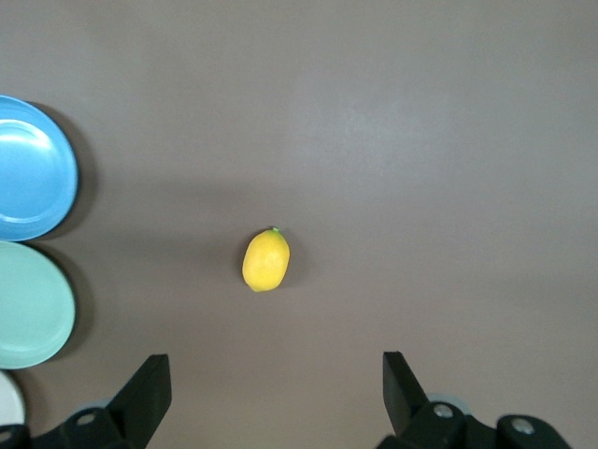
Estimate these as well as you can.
Operator: Camera-wise, the surface at (x=268, y=356) or the surface at (x=138, y=19), which is closer?
Options: the surface at (x=138, y=19) | the surface at (x=268, y=356)
Robot: the surface at (x=138, y=19)
Operator: Estimate how far the surface at (x=248, y=351) lies from the surface at (x=35, y=393) in the physical scene.
Options: 183 mm | 1333 mm | 688 mm | 355 mm
Robot: 355 mm
Operator: How far would I have to move to get from the surface at (x=138, y=19) to the surface at (x=268, y=356) in a straight line?
Options: 522 mm | 270 mm
Robot: 522 mm
Operator: Where along the depth axis is the surface at (x=35, y=393), counting from the camera?
Options: 580 mm | 411 mm
Robot: 580 mm
Operator: Estimate depth: the surface at (x=248, y=101).
Options: 504 mm | 1027 mm
Robot: 504 mm
Operator: does the surface at (x=508, y=133) exceed 670 mm in distance from the camera
Options: Yes | No
Robot: No
